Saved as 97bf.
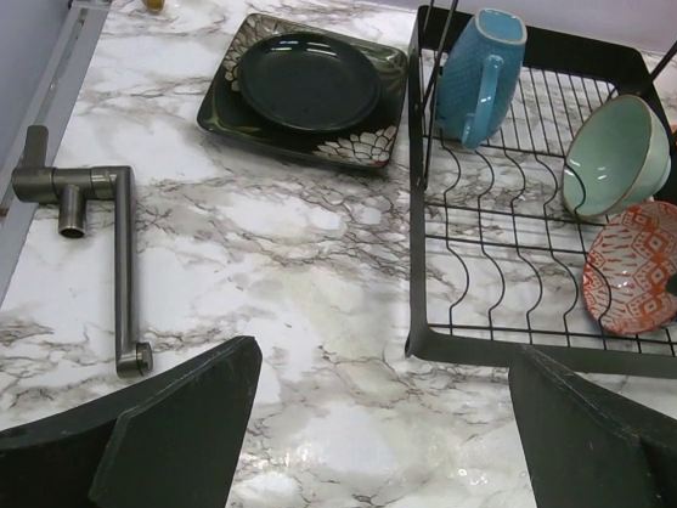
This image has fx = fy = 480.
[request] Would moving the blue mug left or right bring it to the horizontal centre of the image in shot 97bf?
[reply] left
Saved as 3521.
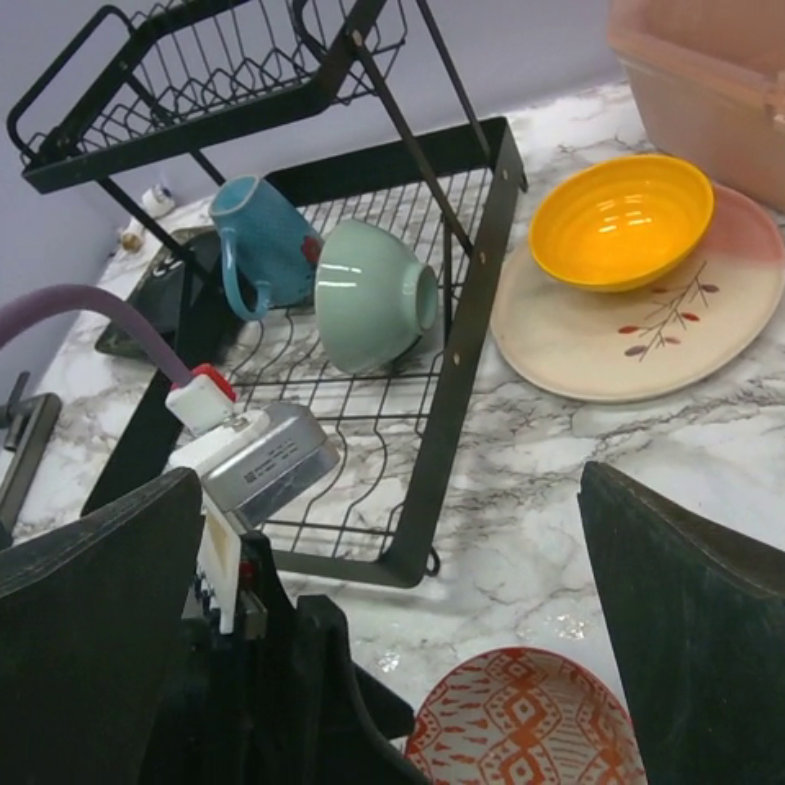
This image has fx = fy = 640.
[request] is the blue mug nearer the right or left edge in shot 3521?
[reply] left
